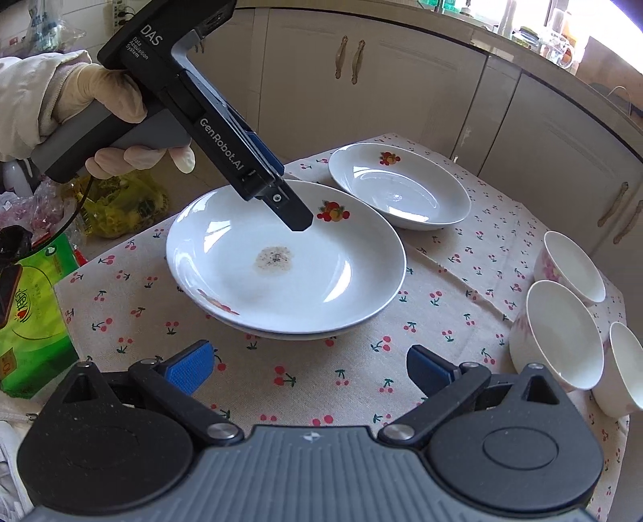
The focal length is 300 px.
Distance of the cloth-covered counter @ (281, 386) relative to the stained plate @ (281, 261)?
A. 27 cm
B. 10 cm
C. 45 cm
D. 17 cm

B

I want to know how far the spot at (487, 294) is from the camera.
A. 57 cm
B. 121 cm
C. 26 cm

C

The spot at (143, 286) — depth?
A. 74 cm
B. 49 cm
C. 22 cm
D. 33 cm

C

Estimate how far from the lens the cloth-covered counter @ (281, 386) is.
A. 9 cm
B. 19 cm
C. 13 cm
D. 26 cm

B

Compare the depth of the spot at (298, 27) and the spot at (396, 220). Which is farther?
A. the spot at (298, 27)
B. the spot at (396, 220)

A

